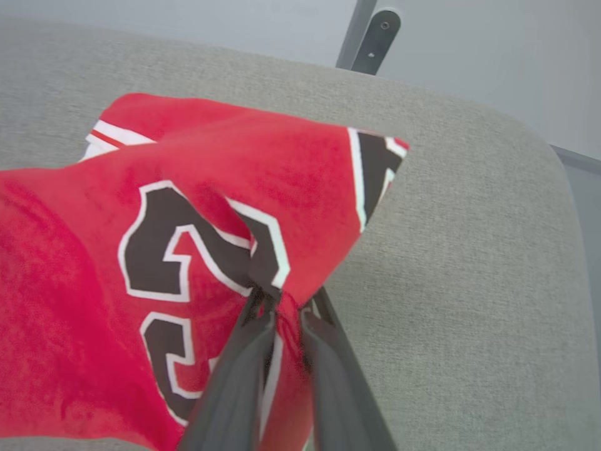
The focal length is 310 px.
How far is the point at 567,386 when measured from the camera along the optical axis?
212 millimetres

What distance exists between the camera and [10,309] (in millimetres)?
145

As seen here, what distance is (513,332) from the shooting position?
0.217 metres

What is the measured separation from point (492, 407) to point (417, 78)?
53.1 cm

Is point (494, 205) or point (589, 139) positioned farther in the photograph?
point (589, 139)

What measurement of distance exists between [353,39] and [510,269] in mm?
392

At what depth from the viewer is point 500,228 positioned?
245 mm

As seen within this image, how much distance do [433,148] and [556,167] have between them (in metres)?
0.129

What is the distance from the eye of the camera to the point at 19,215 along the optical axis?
0.502ft

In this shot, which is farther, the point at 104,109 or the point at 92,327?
the point at 104,109

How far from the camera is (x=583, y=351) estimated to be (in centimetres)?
22.7

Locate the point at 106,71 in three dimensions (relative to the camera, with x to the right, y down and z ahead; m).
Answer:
(-0.145, -0.115, 0.220)

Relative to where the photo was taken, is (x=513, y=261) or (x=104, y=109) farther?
(x=513, y=261)

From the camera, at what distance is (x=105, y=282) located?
14.7 cm

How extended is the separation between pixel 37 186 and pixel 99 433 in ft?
0.426

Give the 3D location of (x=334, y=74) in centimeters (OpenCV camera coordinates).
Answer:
(2.9, -12.9, 26.4)

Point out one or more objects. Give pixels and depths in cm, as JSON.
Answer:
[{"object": "garment", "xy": [40, 282], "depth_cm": 14.9}, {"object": "dark metal bracket", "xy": [373, 38], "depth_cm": 47.3}]

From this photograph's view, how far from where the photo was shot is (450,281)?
0.219 meters
